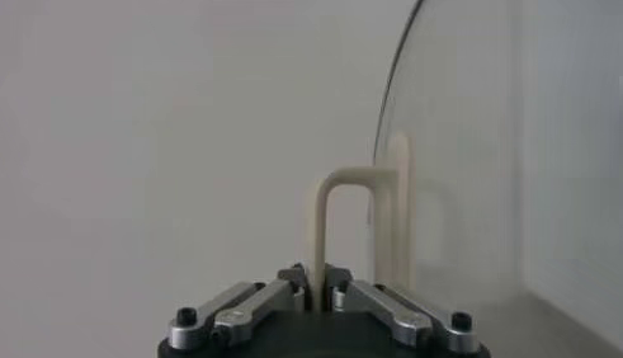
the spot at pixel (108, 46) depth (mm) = 512
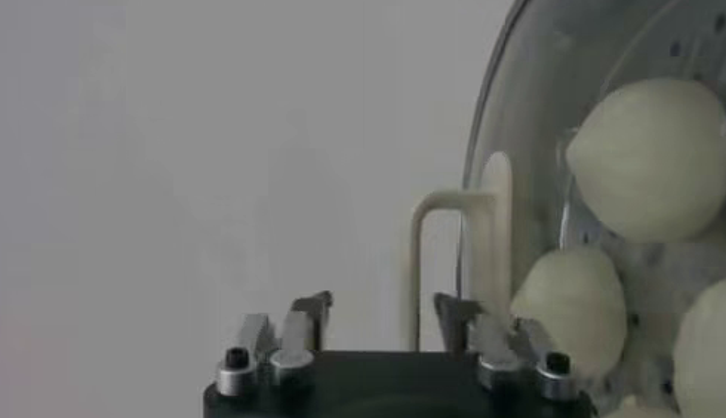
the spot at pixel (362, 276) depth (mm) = 523
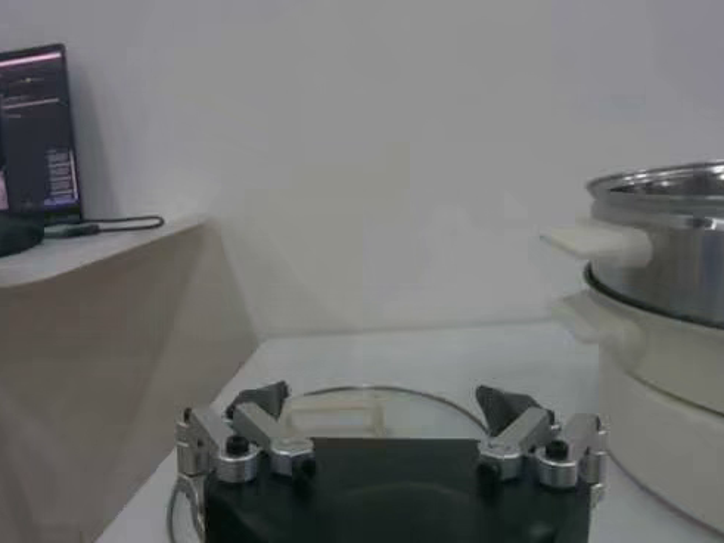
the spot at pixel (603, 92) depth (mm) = 618
